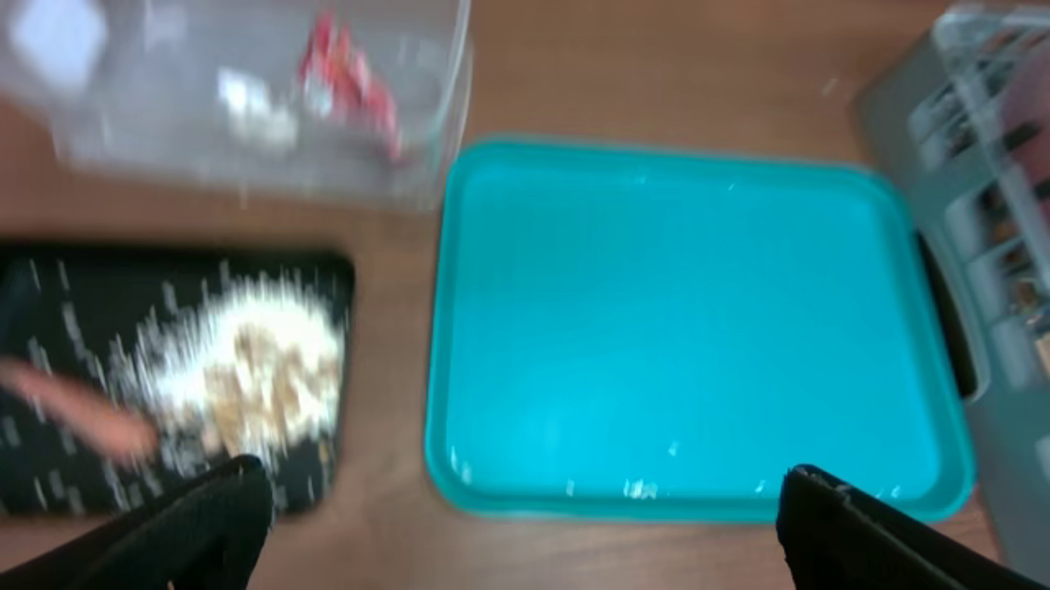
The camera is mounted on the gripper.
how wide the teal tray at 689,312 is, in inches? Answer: approx. 16.5 in
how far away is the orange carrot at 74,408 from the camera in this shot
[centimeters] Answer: approx. 35.9 cm
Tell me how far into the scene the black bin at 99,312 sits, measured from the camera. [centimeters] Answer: approx. 38.5 cm
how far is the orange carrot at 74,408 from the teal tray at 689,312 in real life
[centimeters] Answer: approx. 45.4 cm
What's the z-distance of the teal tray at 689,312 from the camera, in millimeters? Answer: approx. 438 mm
